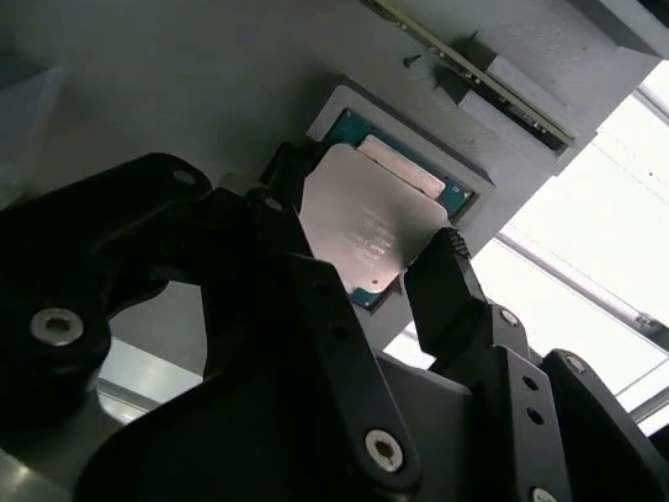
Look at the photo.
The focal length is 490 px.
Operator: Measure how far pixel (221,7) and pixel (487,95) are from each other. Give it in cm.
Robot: About 7.3 centimetres
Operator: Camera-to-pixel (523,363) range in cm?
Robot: About 10.1 centimetres
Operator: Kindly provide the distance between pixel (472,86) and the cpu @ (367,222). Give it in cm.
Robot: About 4.9 centimetres
